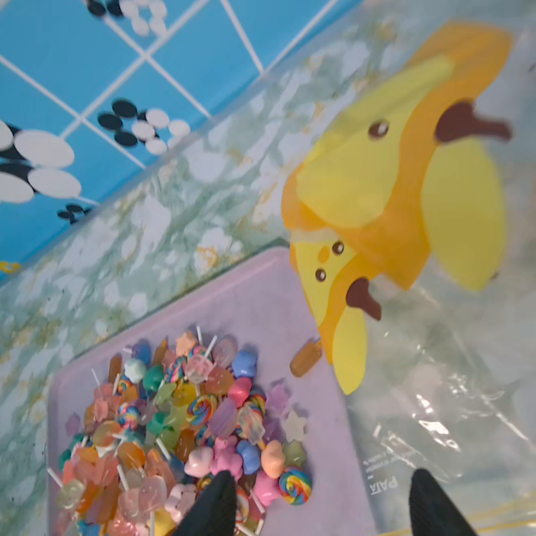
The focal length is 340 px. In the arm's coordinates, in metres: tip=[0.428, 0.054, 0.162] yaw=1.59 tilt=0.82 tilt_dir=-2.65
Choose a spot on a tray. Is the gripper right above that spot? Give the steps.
Tray: at (324, 524)
Where the gripper would land: (412, 431)
Error right in the image ≈ -0.063 m
Error up in the image ≈ -0.060 m
Image right, in the arm's axes = (cos(yaw), sin(yaw)) = (cos(1.59), sin(1.59)) = (-0.019, 1.000)
Image up, in the arm's axes = (-sin(yaw), cos(yaw)) = (-1.000, -0.019)
Move = error right × image right + error up × image up = -0.063 × (-0.019, 1.000) + (-0.060) × (-1.000, -0.019) = (0.061, -0.062) m
New position = tip + move = (0.428, 0.054) + (0.061, -0.062) = (0.489, -0.008) m
Distance to move = √(0.061² + (-0.062)²) = 0.087 m
Lined up (within 0.02 m)? 0.087 ≥ 0.02, so no
